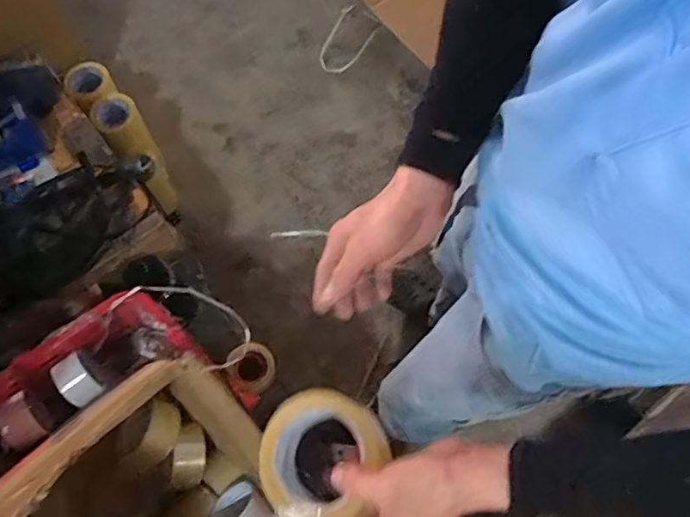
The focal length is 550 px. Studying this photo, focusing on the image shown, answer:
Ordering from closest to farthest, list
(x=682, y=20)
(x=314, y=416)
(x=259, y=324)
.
(x=682, y=20) < (x=314, y=416) < (x=259, y=324)

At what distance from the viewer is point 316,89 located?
1592 millimetres

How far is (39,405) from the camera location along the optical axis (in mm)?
819

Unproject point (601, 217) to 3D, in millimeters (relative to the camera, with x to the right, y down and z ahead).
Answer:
(143, -23, 317)

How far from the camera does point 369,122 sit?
61.06 inches

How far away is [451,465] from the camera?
0.416m

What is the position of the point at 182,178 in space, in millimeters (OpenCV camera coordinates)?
(-435, -215, 1463)

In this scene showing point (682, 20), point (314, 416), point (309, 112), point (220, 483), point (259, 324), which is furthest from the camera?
point (309, 112)

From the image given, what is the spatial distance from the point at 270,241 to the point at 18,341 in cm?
63.1

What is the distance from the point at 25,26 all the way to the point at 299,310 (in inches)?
40.15

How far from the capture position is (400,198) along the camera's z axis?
1.512 ft

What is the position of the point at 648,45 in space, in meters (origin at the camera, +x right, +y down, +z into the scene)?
(0.131, -0.092, 0.246)

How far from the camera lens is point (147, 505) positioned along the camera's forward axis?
2.760 ft

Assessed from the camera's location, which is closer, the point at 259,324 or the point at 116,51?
the point at 259,324

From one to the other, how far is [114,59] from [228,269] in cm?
74.5

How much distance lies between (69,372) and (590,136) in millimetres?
803

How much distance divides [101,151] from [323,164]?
2.013ft

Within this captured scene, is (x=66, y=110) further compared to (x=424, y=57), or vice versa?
(x=424, y=57)

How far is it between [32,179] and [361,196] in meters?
0.792

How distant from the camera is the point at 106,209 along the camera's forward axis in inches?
39.48

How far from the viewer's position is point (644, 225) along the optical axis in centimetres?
27.5

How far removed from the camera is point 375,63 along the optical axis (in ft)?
5.253
